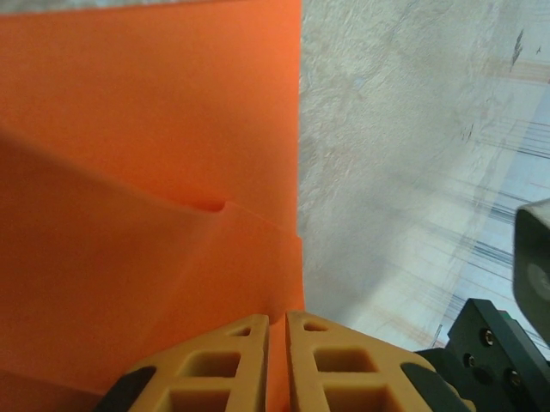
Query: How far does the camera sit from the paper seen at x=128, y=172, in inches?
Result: 1.9 in
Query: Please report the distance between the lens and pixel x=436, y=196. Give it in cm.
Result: 20.7 cm
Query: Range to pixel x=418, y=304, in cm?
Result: 32.1 cm
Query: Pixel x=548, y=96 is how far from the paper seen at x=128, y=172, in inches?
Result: 25.4 in
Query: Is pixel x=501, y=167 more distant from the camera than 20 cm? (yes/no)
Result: Yes
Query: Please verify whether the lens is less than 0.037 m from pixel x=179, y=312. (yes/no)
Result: No
